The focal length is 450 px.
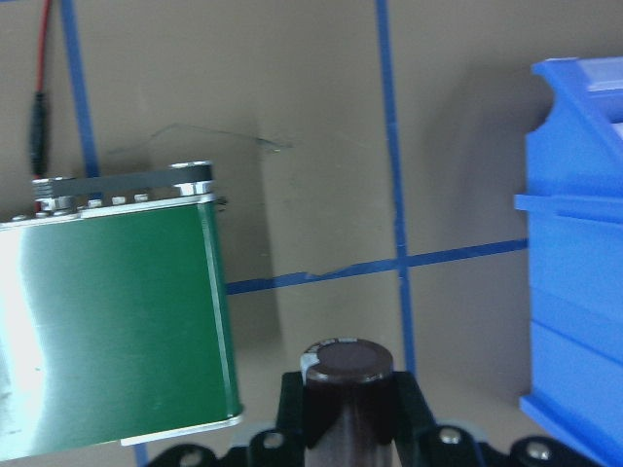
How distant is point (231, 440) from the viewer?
377 mm

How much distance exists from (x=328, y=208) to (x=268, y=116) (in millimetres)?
87

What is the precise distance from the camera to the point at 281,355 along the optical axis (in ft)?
1.233

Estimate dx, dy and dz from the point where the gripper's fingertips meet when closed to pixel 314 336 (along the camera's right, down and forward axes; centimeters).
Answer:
(-1.3, 2.9, 21.9)

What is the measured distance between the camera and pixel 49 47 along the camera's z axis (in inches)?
12.68

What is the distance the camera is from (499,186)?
388 millimetres

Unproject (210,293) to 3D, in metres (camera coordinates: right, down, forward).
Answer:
(-0.070, 0.041, 0.296)

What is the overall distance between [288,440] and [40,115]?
31.6cm

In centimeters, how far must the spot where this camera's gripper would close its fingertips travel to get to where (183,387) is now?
17.8

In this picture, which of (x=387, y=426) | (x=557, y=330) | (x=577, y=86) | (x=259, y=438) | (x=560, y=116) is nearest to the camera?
(x=259, y=438)

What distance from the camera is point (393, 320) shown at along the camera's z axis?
389 mm

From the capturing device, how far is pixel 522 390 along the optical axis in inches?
16.44

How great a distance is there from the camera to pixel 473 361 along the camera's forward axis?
0.406m

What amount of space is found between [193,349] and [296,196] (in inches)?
5.54

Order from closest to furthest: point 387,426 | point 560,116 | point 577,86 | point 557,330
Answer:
point 387,426
point 577,86
point 560,116
point 557,330

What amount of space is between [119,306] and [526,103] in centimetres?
35.6

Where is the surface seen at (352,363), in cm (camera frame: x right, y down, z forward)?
(1.1, 4.3, 14.6)

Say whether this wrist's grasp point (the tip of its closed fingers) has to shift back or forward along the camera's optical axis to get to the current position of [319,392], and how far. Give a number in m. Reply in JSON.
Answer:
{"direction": "back", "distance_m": 0.021}

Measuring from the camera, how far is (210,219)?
291 mm

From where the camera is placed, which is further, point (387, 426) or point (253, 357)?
point (253, 357)

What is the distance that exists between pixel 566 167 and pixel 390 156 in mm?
135

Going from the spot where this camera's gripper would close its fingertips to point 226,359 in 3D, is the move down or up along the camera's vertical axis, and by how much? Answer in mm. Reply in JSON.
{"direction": "down", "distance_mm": 27}

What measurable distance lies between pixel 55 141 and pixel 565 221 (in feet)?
1.282

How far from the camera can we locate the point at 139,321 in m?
0.292

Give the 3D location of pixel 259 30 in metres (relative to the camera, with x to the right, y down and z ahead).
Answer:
(-0.044, -0.153, 0.343)

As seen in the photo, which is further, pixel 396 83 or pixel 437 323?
pixel 437 323
